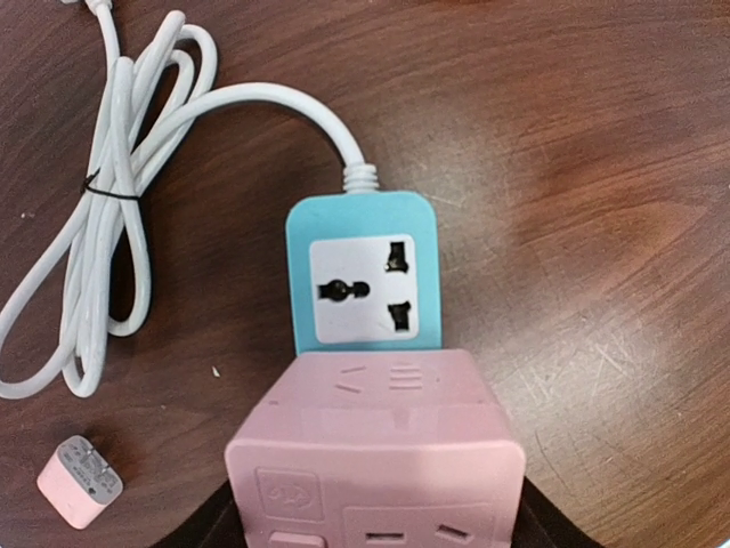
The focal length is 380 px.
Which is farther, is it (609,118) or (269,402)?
(609,118)

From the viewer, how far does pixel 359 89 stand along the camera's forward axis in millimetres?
145

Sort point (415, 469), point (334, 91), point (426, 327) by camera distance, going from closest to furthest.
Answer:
point (415, 469), point (426, 327), point (334, 91)

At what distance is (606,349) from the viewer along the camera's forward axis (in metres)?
0.154

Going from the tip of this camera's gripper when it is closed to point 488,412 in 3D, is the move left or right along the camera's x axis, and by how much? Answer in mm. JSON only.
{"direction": "right", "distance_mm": 23}

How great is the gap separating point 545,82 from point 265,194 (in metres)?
0.131

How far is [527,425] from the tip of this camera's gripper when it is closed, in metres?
0.096

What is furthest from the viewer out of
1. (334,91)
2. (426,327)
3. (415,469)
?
(334,91)

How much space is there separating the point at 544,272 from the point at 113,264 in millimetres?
198

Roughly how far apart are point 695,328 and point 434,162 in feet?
0.526

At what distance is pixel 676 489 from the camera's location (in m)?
0.163

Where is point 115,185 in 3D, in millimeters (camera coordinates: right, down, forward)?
(-107, -41, 130)

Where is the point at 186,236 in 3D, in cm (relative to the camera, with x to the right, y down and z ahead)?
(-8.2, -2.1, 15.4)

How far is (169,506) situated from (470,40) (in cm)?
28.1

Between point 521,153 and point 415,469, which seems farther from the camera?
point 521,153

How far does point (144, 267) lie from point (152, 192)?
0.117ft

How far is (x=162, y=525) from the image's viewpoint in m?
0.174

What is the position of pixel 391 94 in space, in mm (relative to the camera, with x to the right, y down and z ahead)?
(7, -79, 145)

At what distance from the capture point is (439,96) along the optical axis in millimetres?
145

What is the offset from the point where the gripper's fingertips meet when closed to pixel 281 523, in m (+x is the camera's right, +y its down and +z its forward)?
(-0.021, -0.003, -0.025)

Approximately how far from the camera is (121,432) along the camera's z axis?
0.167 m

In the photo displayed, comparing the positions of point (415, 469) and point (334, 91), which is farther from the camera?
point (334, 91)

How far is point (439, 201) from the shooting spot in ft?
0.491

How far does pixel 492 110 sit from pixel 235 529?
0.550 feet

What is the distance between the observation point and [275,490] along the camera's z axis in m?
0.067

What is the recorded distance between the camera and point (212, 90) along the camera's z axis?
14.6 centimetres

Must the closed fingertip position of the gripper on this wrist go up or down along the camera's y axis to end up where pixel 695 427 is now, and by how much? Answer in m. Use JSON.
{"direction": "down", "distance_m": 0.029}
